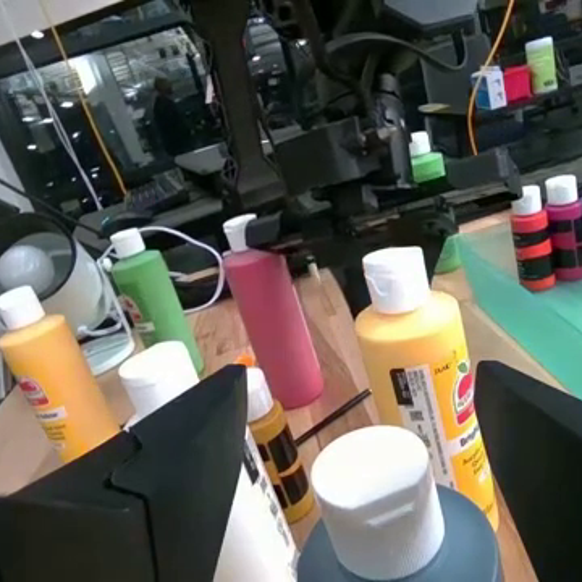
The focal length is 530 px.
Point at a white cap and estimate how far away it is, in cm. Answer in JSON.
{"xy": [372, 482], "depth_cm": 12.5}
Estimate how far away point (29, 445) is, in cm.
51.2
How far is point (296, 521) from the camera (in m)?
0.324
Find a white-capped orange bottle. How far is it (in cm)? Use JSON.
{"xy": [39, 346], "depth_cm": 37.3}
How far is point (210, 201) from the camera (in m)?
1.179
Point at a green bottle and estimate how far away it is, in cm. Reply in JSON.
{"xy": [151, 301], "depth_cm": 51.0}
